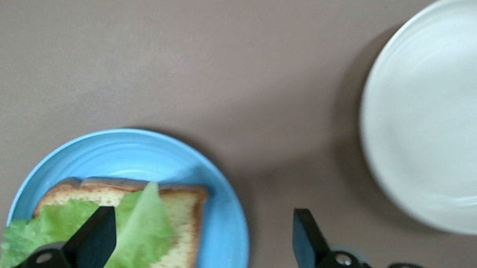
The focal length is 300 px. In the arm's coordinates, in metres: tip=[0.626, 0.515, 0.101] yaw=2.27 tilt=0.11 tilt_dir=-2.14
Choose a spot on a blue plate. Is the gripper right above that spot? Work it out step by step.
Blue plate: pixel (217, 206)
Going straight down, the gripper lands at: (217, 176)
Error right in the picture ≈ -0.001 m
Error up in the picture ≈ -0.027 m
Picture right, in the arm's axes = (cos(yaw), sin(yaw)) = (cos(2.27), sin(2.27)) = (-0.644, 0.765)
Picture up, in the arm's axes = (-sin(yaw), cos(yaw)) = (-0.765, -0.644)
Move = error right × picture right + error up × picture up = -0.001 × (-0.644, 0.765) + (-0.027) × (-0.765, -0.644) = (0.021, 0.017) m
Goal = tip + move = (0.626, 0.515) + (0.021, 0.017) = (0.647, 0.532) m
Length of the move = √(0.021² + 0.017²) = 0.027 m
Lined up (within 0.02 m)? 0.027 ≥ 0.02, so no
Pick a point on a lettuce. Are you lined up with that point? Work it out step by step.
Lettuce: pixel (123, 232)
Going straight down, the gripper lands at: (217, 176)
Error right in the picture ≈ -0.068 m
Error up in the picture ≈ -0.034 m
Picture right, in the arm's axes = (cos(yaw), sin(yaw)) = (cos(2.27), sin(2.27)) = (-0.644, 0.765)
Picture up, in the arm's axes = (-sin(yaw), cos(yaw)) = (-0.765, -0.644)
Move = error right × picture right + error up × picture up = -0.068 × (-0.644, 0.765) + (-0.034) × (-0.765, -0.644) = (0.070, -0.030) m
Goal = tip + move = (0.626, 0.515) + (0.070, -0.030) = (0.696, 0.485) m
Length of the move = √(0.070² + (-0.030)²) = 0.076 m
Lined up (within 0.02 m)? 0.076 ≥ 0.02, so no
